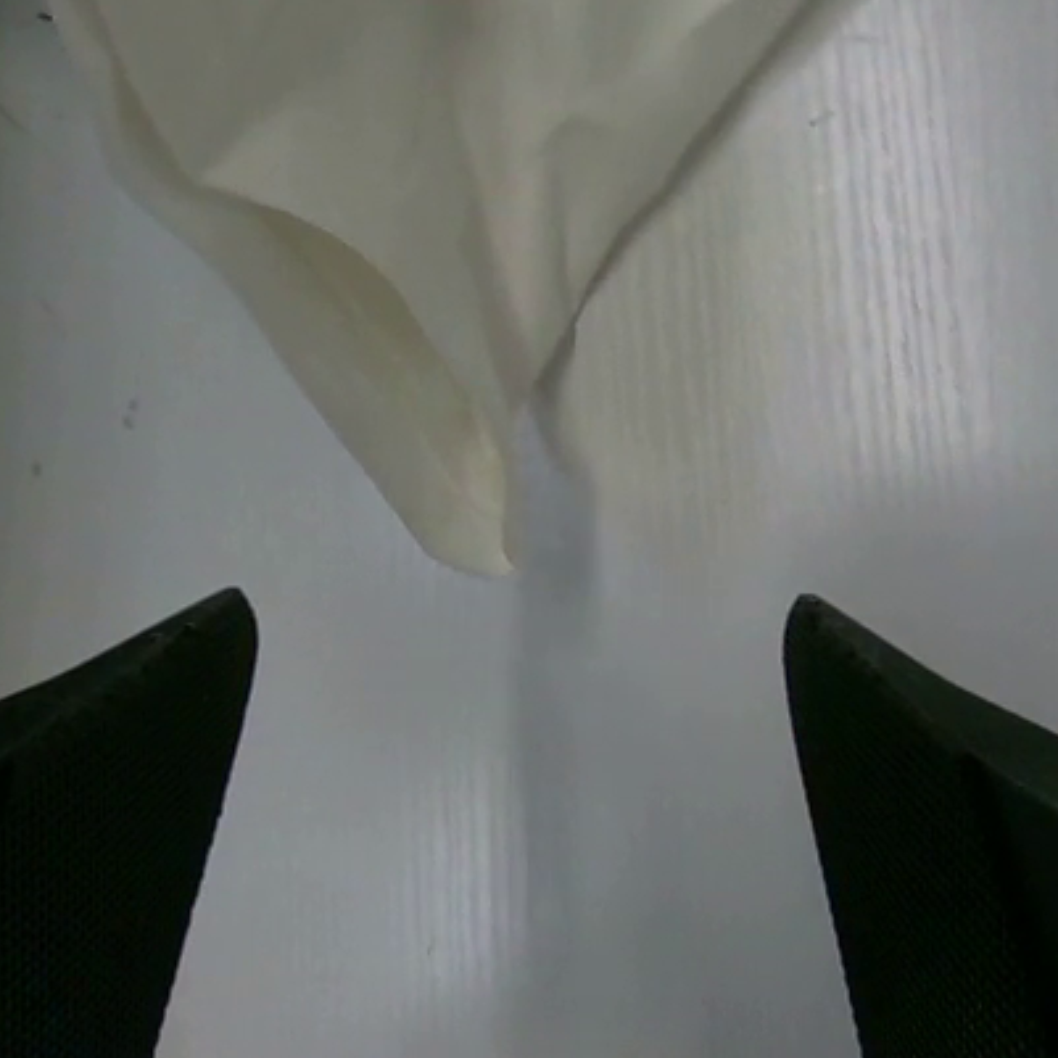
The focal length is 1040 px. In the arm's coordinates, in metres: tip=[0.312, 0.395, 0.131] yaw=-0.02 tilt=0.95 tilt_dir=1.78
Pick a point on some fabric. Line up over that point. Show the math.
Fabric: pixel (494, 30)
Where the gripper would land: (672, 579)
Error right in the image ≈ -0.048 m
Error up in the image ≈ 0.145 m
Image right, in the arm's axes = (cos(yaw), sin(yaw)) = (cos(-0.02), sin(-0.02)) = (1.000, -0.020)
Image up, in the arm's axes = (-sin(yaw), cos(yaw)) = (0.020, 1.000)
Move = error right × image right + error up × image up = -0.048 × (1.000, -0.020) + 0.145 × (0.020, 1.000) = (-0.045, 0.146) m
Goal = tip + move = (0.312, 0.395) + (-0.045, 0.146) = (0.267, 0.541) m
Distance to move = √((-0.045)² + 0.146²) = 0.153 m
Lined up to begin with (within 0.02 m)? 0.153 ≥ 0.02, so no
